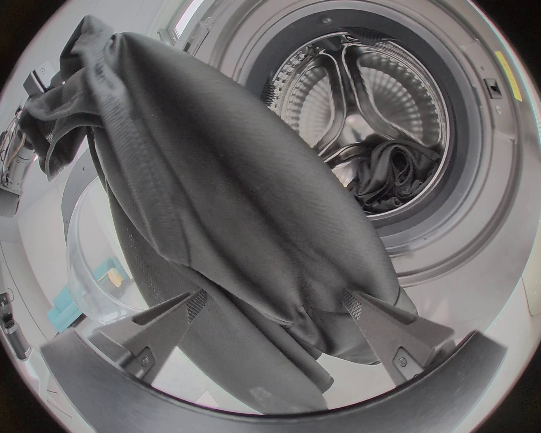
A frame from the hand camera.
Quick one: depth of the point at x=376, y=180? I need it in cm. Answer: 21.5
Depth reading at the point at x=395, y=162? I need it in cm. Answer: 18.5
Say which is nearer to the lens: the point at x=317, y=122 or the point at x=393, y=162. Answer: point at x=393, y=162
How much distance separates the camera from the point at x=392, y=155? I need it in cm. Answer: 18.2
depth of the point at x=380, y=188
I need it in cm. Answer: 21.5
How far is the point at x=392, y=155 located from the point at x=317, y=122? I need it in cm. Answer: 27.7
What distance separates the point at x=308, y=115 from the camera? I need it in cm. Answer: 39.2
